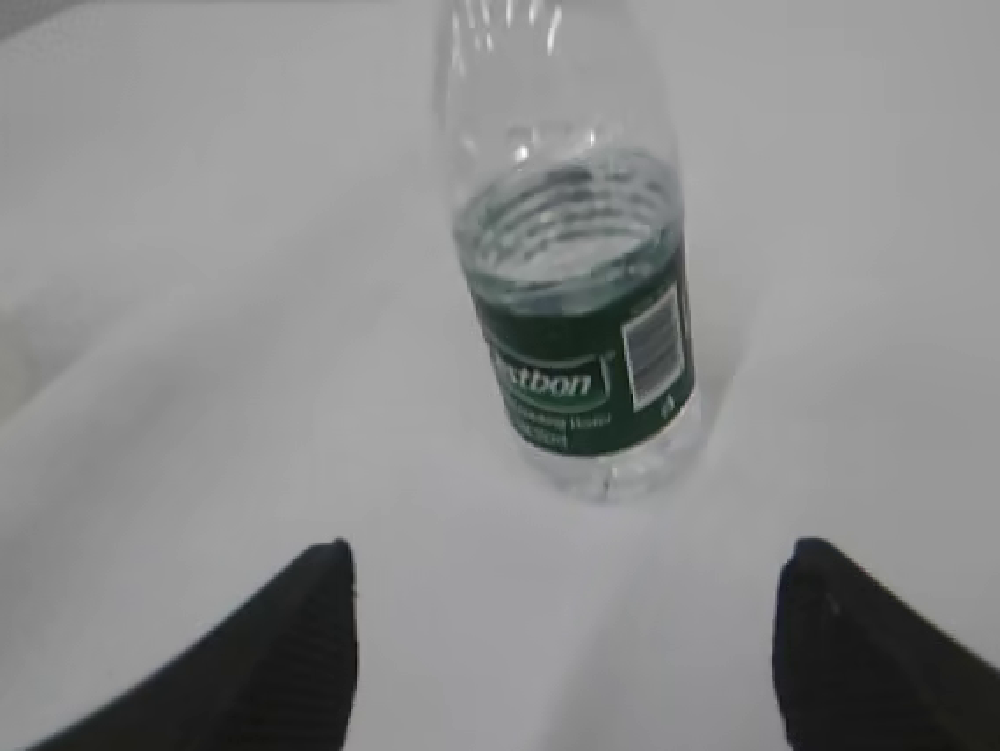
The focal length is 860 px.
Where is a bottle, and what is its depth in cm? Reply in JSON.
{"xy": [556, 139], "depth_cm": 18.8}
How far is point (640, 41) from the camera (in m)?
0.50
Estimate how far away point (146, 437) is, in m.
0.32
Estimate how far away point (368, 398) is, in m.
0.31
